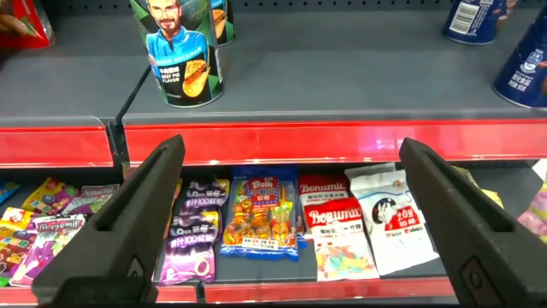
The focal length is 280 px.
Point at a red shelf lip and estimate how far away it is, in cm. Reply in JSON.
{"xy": [320, 141], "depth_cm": 26.5}
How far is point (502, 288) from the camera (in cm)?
7.0
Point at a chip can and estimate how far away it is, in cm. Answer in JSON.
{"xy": [175, 20], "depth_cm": 22.0}
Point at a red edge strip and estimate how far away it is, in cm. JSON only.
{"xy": [48, 146], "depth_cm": 27.4}
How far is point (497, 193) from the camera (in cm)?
69.6
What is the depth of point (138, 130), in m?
0.26
